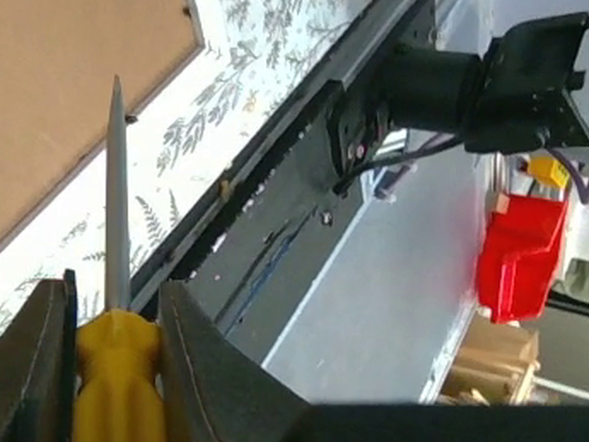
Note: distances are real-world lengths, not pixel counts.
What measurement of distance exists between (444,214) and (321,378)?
310mm

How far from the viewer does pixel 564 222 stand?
114.9cm

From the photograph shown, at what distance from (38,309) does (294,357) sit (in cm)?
45.9

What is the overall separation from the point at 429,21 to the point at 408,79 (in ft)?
0.352

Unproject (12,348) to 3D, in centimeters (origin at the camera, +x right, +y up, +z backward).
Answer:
(-3.9, -1.8, -9.6)

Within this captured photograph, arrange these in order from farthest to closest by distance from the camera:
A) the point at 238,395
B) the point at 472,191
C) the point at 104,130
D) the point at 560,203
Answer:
1. the point at 560,203
2. the point at 472,191
3. the point at 104,130
4. the point at 238,395

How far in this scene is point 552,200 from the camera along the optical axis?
44.47 inches

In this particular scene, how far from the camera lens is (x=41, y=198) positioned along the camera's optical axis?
0.261m

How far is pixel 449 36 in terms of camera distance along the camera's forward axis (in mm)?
740

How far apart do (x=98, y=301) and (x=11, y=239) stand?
0.092 metres

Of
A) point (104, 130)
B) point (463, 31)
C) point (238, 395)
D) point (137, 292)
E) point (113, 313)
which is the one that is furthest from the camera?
point (463, 31)

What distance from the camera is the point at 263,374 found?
94mm

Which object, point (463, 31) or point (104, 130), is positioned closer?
point (104, 130)

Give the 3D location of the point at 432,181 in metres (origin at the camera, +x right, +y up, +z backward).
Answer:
(0.135, 0.041, -0.799)

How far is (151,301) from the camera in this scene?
376mm

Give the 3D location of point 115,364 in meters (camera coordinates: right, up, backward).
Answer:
(-0.027, -0.022, -0.108)

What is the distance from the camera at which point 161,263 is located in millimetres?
383

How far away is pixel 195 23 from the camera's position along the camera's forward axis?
0.327 metres

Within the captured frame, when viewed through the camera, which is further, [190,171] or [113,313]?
[190,171]

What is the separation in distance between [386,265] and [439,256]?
0.595ft

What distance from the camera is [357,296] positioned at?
664mm

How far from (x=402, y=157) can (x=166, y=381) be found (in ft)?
1.675

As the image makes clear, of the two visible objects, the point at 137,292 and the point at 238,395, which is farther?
the point at 137,292
